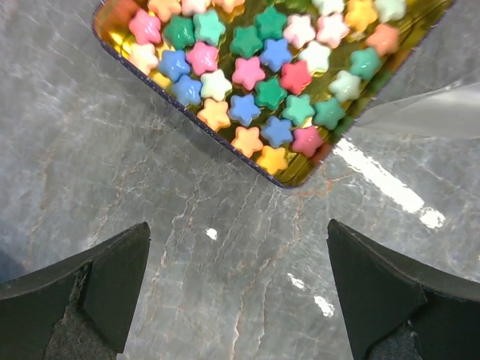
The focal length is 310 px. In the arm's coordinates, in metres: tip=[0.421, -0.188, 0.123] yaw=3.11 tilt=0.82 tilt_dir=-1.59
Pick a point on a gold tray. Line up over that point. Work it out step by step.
Gold tray: pixel (114, 13)
Spot straight below the gripper: (241, 205)
Error right in the image: about -0.081 m
Error up in the image: about 0.133 m
Image right, in the arm's axes = (cos(yaw), sin(yaw)) = (cos(3.11), sin(3.11)) = (-1.000, 0.032)
Image up, in the arm's axes = (-sin(yaw), cos(yaw)) = (-0.032, -1.000)
Move = error right * image right + error up * image up = -0.081 * (-1.000, 0.032) + 0.133 * (-0.032, -1.000) = (0.077, -0.136) m
Goal = tip + move = (0.421, -0.188) + (0.077, -0.136) = (0.498, -0.324) m
Distance to move = sqrt(0.077^2 + (-0.136)^2) = 0.156 m
Already lined up (within 0.02 m)? 0.156 >= 0.02, so no
